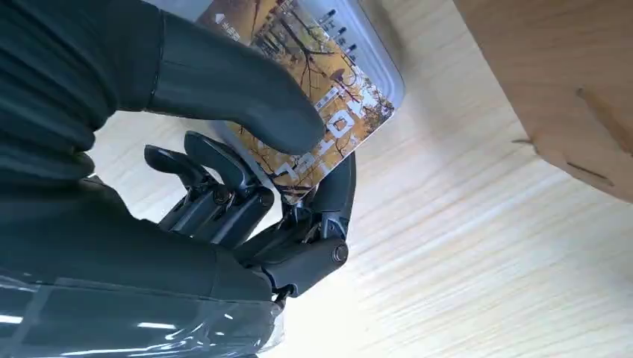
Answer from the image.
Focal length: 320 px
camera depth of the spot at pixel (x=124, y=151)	193 millimeters
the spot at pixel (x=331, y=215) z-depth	134 millimeters
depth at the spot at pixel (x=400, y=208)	188 millimeters
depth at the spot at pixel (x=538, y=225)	187 millimeters
